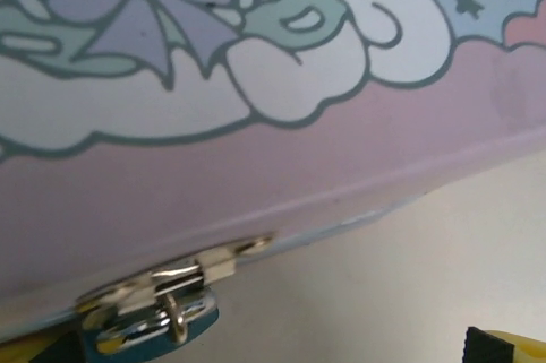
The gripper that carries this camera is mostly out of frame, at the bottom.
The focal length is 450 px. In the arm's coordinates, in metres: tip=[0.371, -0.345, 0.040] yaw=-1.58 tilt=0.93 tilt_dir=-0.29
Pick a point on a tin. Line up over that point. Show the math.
Tin: pixel (241, 179)
Going straight down, the gripper lands at: (244, 356)
Offset right in the image ~ -0.023 m
Offset up in the image ~ 0.013 m
Image right, in the arm's axes = (cos(yaw), sin(yaw)) = (cos(-1.58), sin(-1.58)) = (-0.009, -1.000)
Image up, in the arm's axes = (-sin(yaw), cos(yaw)) = (1.000, -0.009)
Move = offset right * image right + offset up * image up = -0.023 * (-0.009, -1.000) + 0.013 * (1.000, -0.009) = (0.013, 0.023) m
Goal = tip + move = (0.371, -0.345) + (0.013, 0.023) = (0.384, -0.322) m
Distance to move = sqrt(0.013**2 + 0.023**2) = 0.026 m
Lined up before the move (within 0.02 m)? 0.026 >= 0.02, so no
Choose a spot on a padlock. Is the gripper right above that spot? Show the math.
Padlock: pixel (152, 323)
Going straight down, the gripper lands at: (244, 356)
Offset right in the image ~ -0.026 m
Offset up in the image ~ 0.004 m
Image right, in the arm's axes = (cos(yaw), sin(yaw)) = (cos(-1.58), sin(-1.58)) = (-0.009, -1.000)
Image up, in the arm's axes = (-sin(yaw), cos(yaw)) = (1.000, -0.009)
Move = offset right * image right + offset up * image up = -0.026 * (-0.009, -1.000) + 0.004 * (1.000, -0.009) = (0.004, 0.026) m
Goal = tip + move = (0.371, -0.345) + (0.004, 0.026) = (0.375, -0.319) m
Distance to move = sqrt(0.004**2 + 0.026**2) = 0.026 m
Lined up (within 0.02 m)? 0.026 >= 0.02, so no
